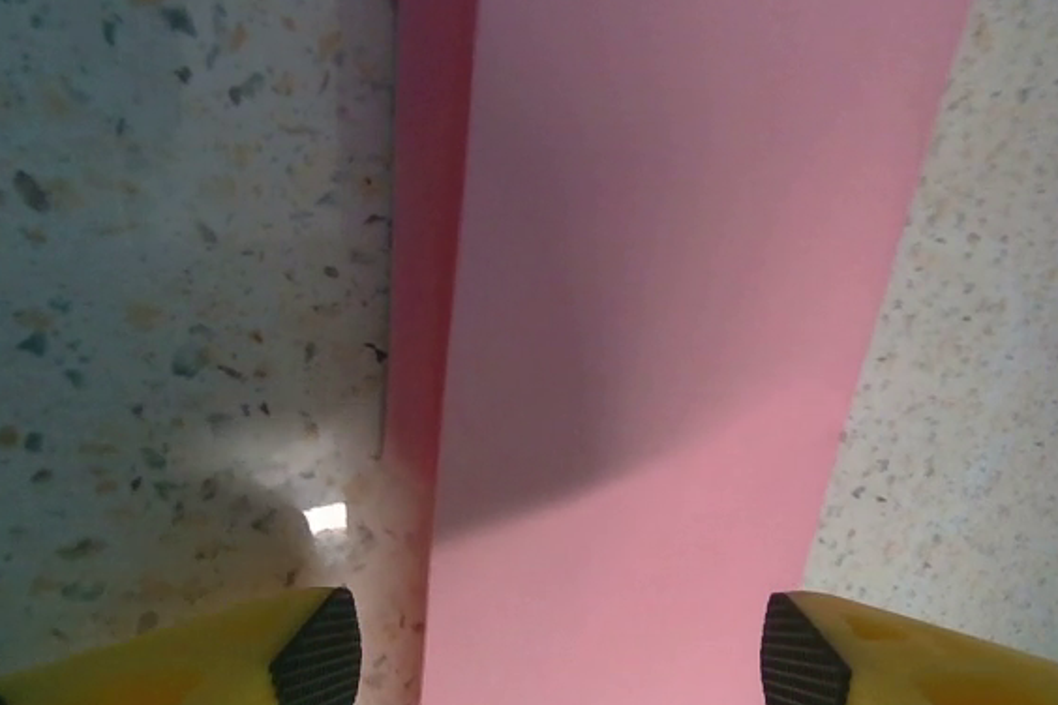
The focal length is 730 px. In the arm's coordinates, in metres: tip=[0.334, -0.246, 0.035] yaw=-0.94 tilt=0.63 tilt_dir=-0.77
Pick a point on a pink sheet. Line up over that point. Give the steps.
Pink sheet: pixel (702, 109)
Where the gripper would land: (492, 559)
Error right in the picture ~ 0.037 m
Error up in the picture ~ 0.061 m
Picture right, in the arm's axes = (cos(yaw), sin(yaw)) = (cos(-0.94), sin(-0.94)) = (0.590, -0.808)
Picture up, in the arm's axes = (-sin(yaw), cos(yaw)) = (0.808, 0.590)
Move = error right * picture right + error up * picture up = 0.037 * (0.590, -0.808) + 0.061 * (0.808, 0.590) = (0.071, 0.006) m
Goal = tip + move = (0.334, -0.246) + (0.071, 0.006) = (0.405, -0.240) m
Length of the move = sqrt(0.071**2 + 0.006**2) = 0.071 m
Lined up before moving (within 0.02 m)? 0.071 >= 0.02, so no
